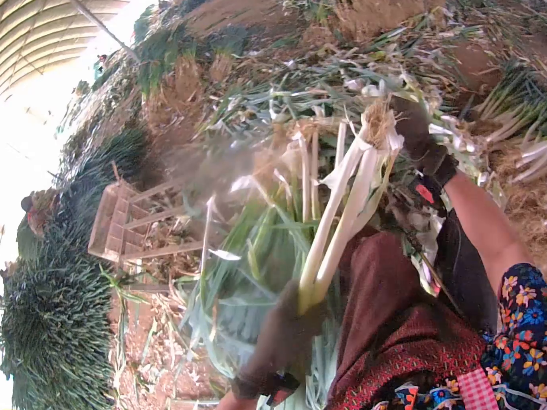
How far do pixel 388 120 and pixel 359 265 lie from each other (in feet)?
1.080

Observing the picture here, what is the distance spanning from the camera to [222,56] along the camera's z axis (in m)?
1.817

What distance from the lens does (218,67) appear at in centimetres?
179.7

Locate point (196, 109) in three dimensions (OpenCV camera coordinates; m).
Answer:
(-0.647, -0.778, 1.843)

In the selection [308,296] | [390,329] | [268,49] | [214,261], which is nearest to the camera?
[308,296]

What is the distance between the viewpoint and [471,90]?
0.936m

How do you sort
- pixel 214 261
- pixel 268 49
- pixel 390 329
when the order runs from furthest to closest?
pixel 268 49, pixel 214 261, pixel 390 329

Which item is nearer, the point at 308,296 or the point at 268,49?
the point at 308,296

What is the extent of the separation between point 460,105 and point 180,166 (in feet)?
5.715

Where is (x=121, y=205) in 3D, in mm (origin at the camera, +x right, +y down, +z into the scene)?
(-924, 11, 1277)

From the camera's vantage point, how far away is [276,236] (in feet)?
2.345

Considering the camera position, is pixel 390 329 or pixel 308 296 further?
pixel 390 329

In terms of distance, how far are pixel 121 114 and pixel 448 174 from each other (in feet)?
12.150

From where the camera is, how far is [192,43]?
1835 millimetres

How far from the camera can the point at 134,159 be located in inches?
71.83

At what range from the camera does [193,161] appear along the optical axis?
1497mm

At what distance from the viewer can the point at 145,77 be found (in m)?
1.824

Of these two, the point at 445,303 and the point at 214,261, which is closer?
the point at 445,303

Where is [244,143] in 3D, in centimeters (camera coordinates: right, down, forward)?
(-15.2, -31.2, 122.5)

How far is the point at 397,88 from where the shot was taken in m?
0.806

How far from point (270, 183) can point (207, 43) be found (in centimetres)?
190.2

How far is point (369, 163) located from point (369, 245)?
0.849 feet

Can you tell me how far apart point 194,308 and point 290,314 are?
59.0 centimetres
